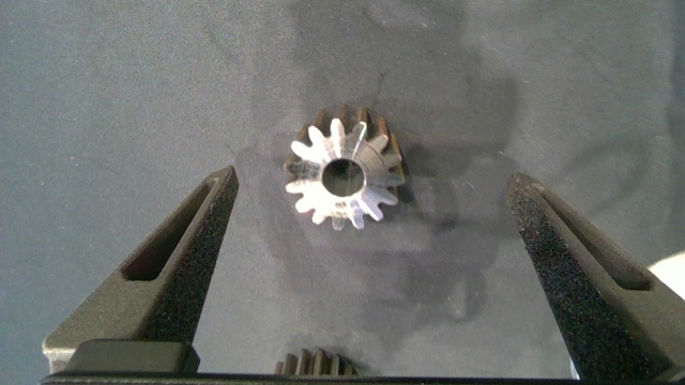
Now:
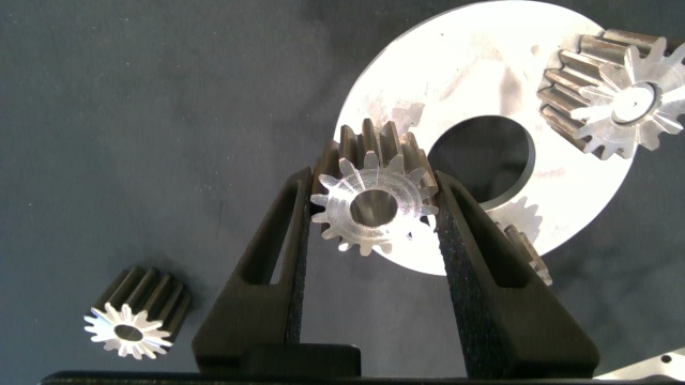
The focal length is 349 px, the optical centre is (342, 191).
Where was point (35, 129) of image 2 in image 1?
hidden
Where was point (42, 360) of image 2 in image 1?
out of view
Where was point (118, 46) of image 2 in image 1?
[470, 170]
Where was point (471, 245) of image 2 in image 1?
on the gripper
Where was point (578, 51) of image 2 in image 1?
out of view
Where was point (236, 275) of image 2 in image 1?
on the gripper
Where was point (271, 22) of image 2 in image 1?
[620, 194]
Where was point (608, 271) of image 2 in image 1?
out of view
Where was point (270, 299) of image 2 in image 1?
on the gripper
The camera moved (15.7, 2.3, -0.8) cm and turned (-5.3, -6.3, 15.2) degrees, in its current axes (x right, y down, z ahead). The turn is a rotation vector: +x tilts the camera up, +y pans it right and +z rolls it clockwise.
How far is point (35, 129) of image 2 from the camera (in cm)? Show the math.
Same point in image 1: hidden, so can't triangulate
Depth ~ 16.5 cm
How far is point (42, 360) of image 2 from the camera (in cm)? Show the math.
Same point in image 1: out of view, so can't triangulate
Depth ~ 26.5 cm
